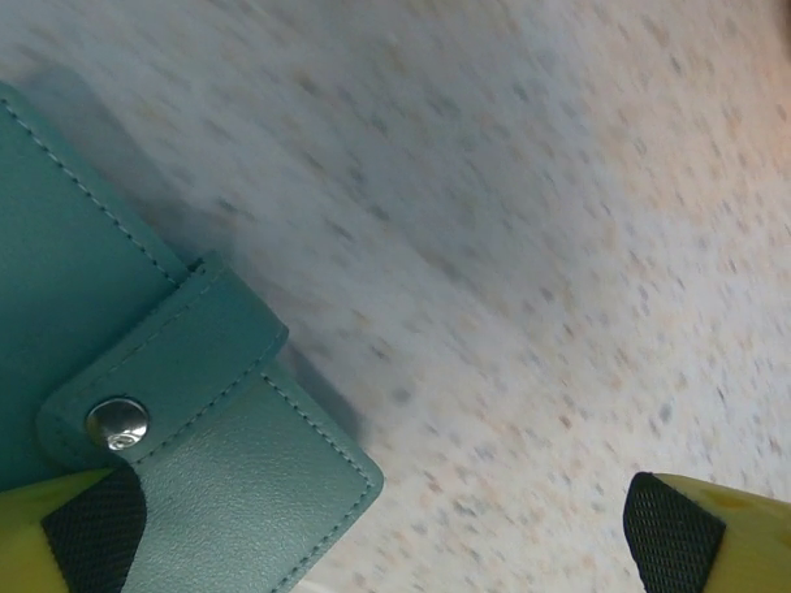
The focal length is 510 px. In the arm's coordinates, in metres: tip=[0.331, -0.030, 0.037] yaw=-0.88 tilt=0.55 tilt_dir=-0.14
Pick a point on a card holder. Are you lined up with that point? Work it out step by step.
Card holder: at (77, 273)
Where the gripper would land: (343, 456)
Gap right in the picture ≈ -0.049 m
Gap up in the picture ≈ 0.042 m
Picture right, in the arm's axes = (cos(yaw), sin(yaw)) = (cos(-0.88), sin(-0.88)) = (0.637, -0.771)
Picture up, in the arm's axes = (-sin(yaw), cos(yaw)) = (0.771, 0.637)
Move = gap right * picture right + gap up * picture up = -0.049 * (0.637, -0.771) + 0.042 * (0.771, 0.637) = (0.001, 0.065) m
New position = tip + move = (0.331, -0.030) + (0.001, 0.065) = (0.332, 0.035) m
Distance to move = sqrt(0.001^2 + 0.065^2) = 0.065 m
Lined up (within 0.02 m)? 0.065 >= 0.02, so no
